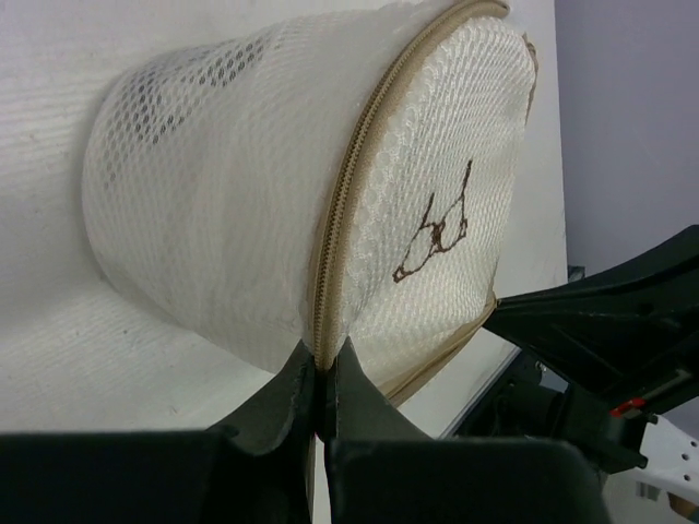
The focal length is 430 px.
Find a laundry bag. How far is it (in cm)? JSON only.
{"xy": [299, 179], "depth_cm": 11.8}
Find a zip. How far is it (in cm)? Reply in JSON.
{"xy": [326, 284], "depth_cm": 11.2}
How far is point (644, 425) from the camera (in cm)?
42.3
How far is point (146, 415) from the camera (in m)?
0.23
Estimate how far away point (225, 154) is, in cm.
13.7
